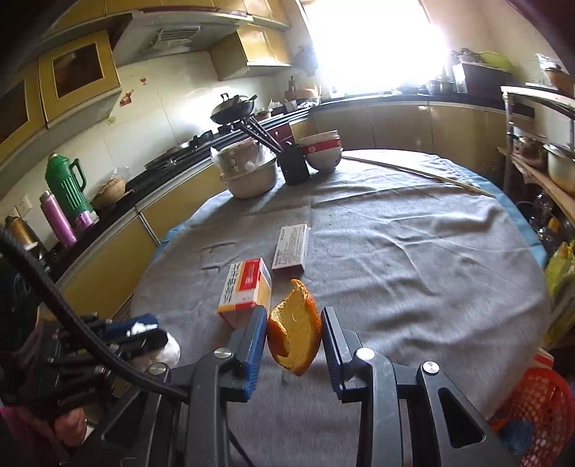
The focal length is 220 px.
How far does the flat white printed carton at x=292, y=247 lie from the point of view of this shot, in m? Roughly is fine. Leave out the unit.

0.34

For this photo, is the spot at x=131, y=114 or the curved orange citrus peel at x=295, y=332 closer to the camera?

curved orange citrus peel at x=295, y=332

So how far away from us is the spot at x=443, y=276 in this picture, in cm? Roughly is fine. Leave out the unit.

23

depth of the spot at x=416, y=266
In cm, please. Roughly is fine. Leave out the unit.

26

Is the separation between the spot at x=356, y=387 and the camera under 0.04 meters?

No

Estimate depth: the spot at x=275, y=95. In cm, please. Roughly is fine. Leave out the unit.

185

